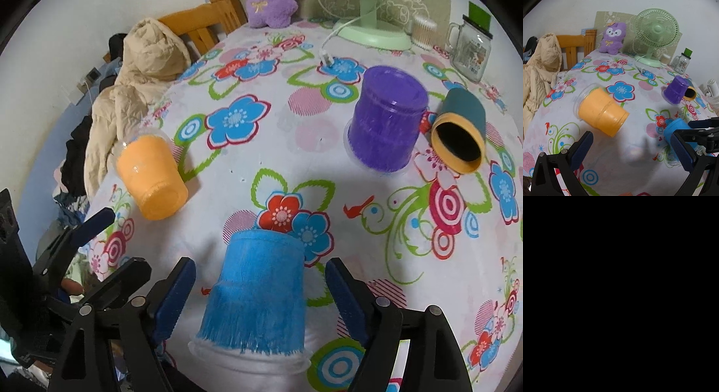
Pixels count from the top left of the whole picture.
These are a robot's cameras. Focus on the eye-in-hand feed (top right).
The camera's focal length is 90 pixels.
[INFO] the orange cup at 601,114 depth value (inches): 5.3
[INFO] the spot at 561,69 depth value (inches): 26.0
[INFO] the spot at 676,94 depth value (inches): 9.5
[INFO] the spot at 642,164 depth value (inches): 5.2
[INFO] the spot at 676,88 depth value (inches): 9.3
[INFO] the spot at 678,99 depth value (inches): 9.8
